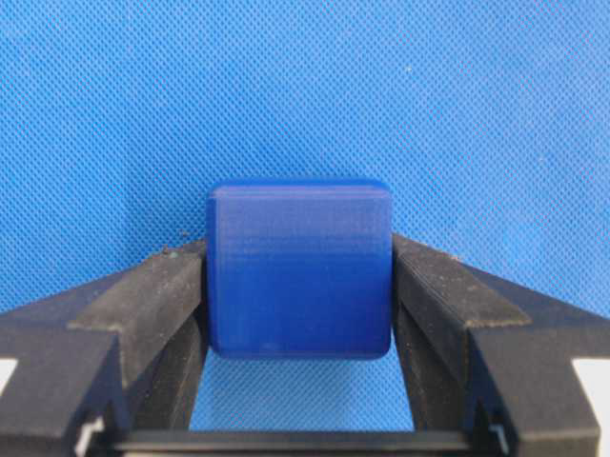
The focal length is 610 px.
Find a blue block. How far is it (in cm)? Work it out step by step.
Pixel: (300, 269)
Endpoints: (208, 268), (392, 268)
Size in pixels = 392 - 208 = 184 px
Real size ≈ 4.2 cm
Depth = focal length · real size / size in pixels = 610 · 4.2 / 184 = 13.9 cm
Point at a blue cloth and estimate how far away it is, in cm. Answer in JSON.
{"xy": [477, 106], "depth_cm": 17.0}
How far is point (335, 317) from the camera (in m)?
0.14
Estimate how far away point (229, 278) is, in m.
0.14
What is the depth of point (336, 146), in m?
0.17
